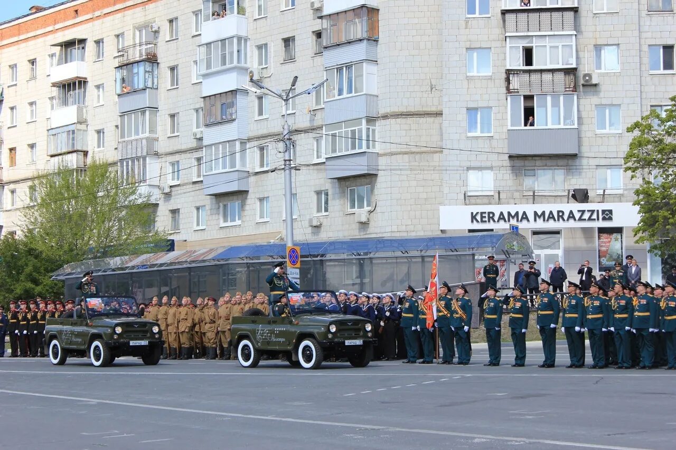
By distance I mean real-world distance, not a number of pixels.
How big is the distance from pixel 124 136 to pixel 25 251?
35.9ft

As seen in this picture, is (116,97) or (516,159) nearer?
(516,159)

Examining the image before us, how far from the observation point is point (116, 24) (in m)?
63.0

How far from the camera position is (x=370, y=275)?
129 feet

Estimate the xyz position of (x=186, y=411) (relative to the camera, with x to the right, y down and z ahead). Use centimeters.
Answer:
(-221, 272, 1530)

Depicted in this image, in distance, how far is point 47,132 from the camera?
6769cm

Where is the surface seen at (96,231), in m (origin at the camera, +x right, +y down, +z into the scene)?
(-12.51, 0.36, 54.34)

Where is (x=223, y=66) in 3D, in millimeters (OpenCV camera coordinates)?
(-6025, -8376, 55312)

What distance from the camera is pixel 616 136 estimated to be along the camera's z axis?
4700 centimetres

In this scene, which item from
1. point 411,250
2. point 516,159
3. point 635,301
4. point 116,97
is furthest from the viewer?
point 116,97

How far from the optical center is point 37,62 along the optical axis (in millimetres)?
69125

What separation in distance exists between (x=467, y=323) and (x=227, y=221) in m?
33.9

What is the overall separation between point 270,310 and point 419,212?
2433 cm

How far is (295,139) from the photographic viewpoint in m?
53.1

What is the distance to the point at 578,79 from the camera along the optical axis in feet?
155

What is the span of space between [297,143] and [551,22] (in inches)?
556

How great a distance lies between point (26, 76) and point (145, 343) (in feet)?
158

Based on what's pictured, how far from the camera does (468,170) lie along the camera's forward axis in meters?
47.7

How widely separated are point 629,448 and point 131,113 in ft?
175

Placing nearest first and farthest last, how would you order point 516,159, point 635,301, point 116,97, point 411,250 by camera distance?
point 635,301, point 411,250, point 516,159, point 116,97

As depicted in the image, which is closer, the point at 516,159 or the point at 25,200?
the point at 516,159

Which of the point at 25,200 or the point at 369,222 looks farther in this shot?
the point at 25,200

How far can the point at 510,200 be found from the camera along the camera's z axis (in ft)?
155
